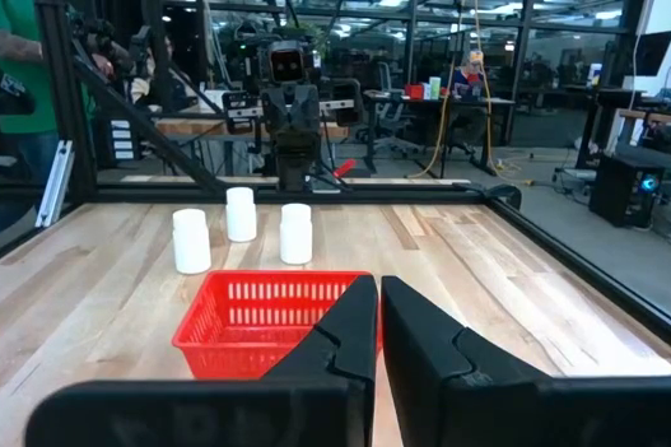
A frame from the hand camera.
[request] Does the red basket @ 255,312 lie on the left-hand or right-hand side of the gripper? Reply in plain English.
[reply] To grasp the red basket @ 255,312, the jaws have to slide left.
[request] How far in the gripper's pointing direction does the red basket @ 255,312 lie beyond the fingertips? Reply in plain English.
[reply] Moving straight along its axis, the tool tip reaches the level of the red basket @ 255,312 after 23.8 centimetres.
